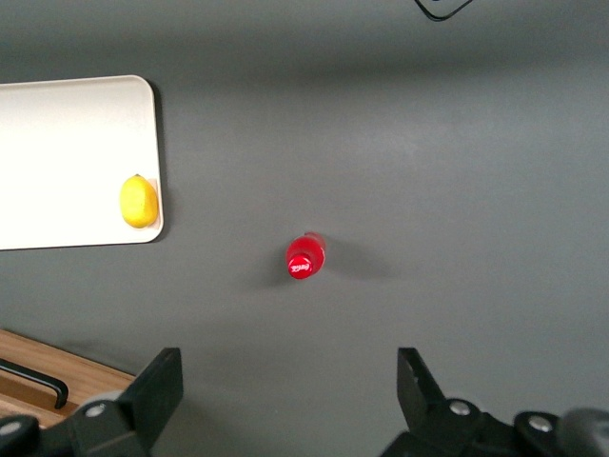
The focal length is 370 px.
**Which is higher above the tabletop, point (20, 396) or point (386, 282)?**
Point (20, 396) is higher.

